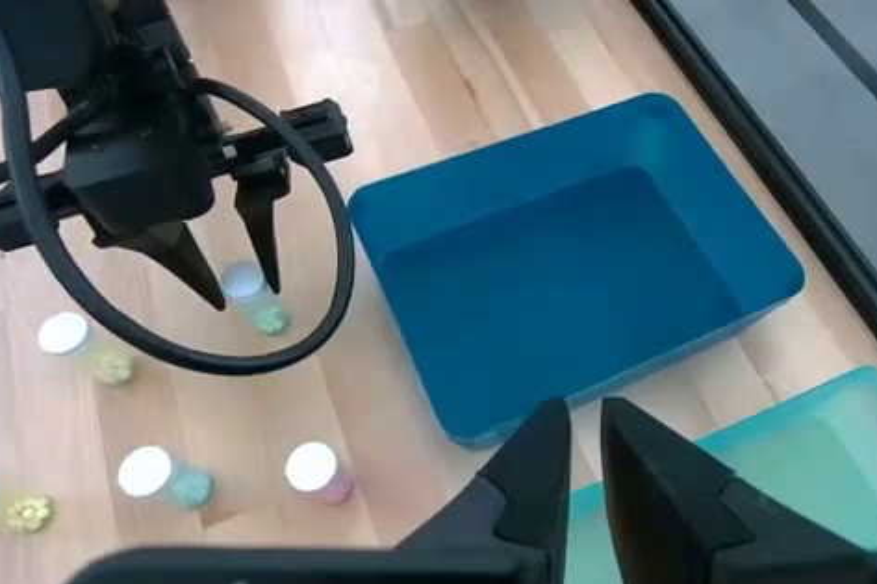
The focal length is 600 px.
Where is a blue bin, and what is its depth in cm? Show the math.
Position in the image: (579, 253)
Opposite edges: (399, 328), (733, 179)
Apparent span = √((733 − 399)² + (328 − 179)²) = 366 px
Real span ≈ 26.1 cm
Depth = focal length × real span ÷ apparent span = 600 × 26.1 ÷ 366 = 42.8 cm
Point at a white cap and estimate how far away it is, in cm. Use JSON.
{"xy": [145, 469], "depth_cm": 30.8}
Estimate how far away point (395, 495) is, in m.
0.370
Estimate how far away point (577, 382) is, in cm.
41.3
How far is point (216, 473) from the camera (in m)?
0.367
